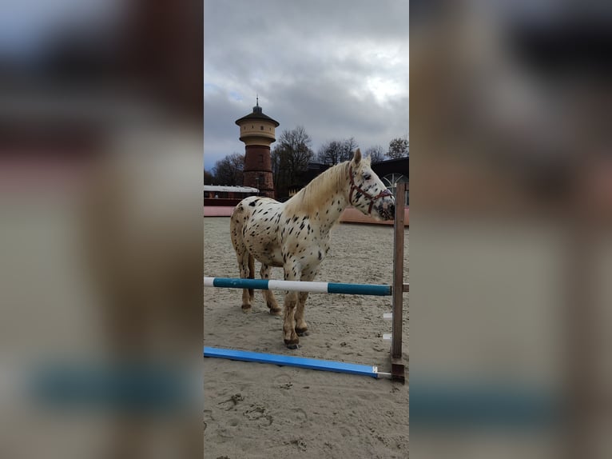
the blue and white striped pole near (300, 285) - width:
0.09 m.
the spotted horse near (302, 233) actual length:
2.10 m.
